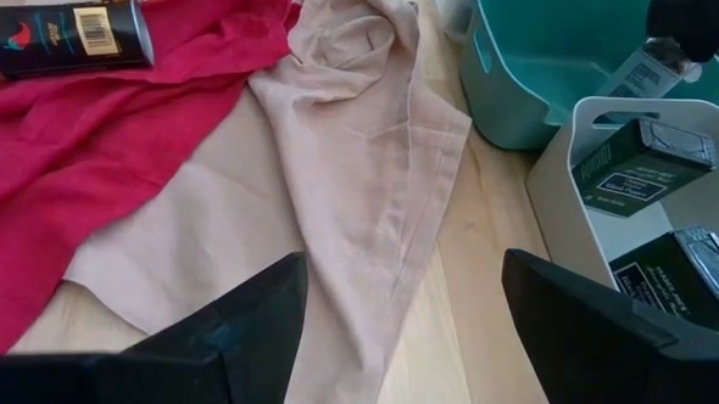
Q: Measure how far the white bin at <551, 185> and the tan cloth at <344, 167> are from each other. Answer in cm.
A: Roughly 15.5 cm
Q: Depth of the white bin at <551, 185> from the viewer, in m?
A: Roughly 0.291 m
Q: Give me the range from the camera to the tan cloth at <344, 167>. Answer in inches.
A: Roughly 12.0 in
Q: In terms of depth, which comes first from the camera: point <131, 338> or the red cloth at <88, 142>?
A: Point <131, 338>
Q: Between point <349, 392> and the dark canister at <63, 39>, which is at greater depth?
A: The dark canister at <63, 39>
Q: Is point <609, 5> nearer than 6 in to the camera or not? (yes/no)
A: No
